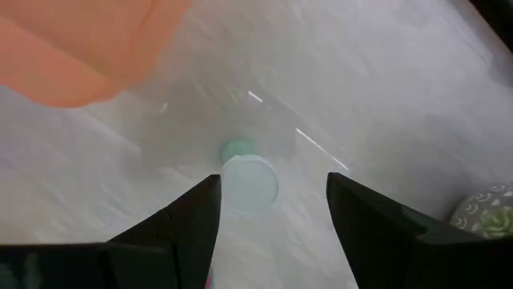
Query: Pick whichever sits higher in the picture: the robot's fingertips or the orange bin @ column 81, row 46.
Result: the orange bin @ column 81, row 46
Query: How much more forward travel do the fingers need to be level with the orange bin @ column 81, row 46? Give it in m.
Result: 0.068 meters
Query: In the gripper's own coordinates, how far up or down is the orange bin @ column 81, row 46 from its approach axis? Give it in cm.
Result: 5.5 centimeters up
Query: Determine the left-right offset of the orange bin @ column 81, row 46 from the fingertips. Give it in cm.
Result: 11.5 centimeters to the left
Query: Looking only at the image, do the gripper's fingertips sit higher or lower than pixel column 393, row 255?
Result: higher
